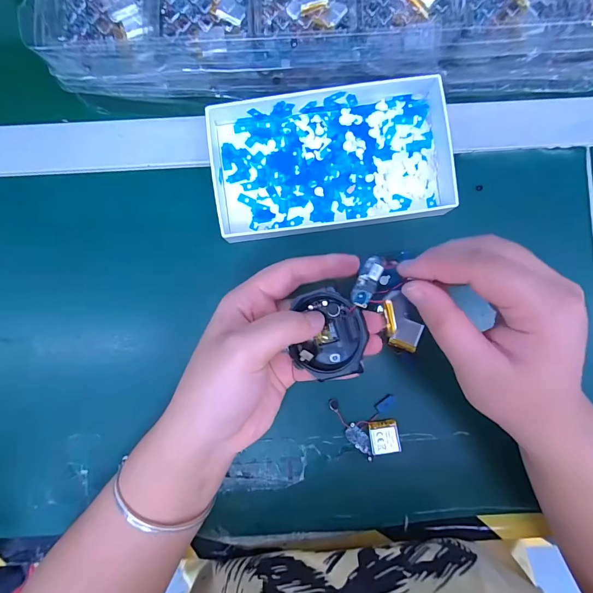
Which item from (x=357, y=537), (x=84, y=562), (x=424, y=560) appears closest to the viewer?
(x=84, y=562)

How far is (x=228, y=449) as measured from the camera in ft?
0.693

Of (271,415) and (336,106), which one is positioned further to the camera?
(336,106)

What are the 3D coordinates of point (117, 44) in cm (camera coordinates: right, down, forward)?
(-12.6, -17.7, 25.5)

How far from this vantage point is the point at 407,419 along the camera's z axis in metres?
0.280

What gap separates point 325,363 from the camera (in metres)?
0.213

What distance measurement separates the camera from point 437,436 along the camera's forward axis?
11.00 inches

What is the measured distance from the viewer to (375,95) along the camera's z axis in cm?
28.4

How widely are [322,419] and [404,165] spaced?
208mm

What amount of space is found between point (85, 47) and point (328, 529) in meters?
0.392

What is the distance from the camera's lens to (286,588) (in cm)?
22.7

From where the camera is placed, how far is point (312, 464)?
279 mm

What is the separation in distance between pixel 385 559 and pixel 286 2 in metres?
0.384

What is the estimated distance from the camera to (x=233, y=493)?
28.0 cm

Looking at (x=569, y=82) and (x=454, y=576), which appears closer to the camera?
(x=454, y=576)

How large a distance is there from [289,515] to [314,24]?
35.9 cm

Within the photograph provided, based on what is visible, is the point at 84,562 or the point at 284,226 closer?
the point at 84,562

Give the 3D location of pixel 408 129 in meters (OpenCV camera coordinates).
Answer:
(0.087, -0.130, 0.283)

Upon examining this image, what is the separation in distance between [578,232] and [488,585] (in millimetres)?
260

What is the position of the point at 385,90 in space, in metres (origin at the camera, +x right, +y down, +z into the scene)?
(0.069, -0.161, 0.284)

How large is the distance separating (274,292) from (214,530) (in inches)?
7.75

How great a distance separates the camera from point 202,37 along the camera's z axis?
25.5cm

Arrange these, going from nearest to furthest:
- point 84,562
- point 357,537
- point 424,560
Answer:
point 84,562
point 424,560
point 357,537
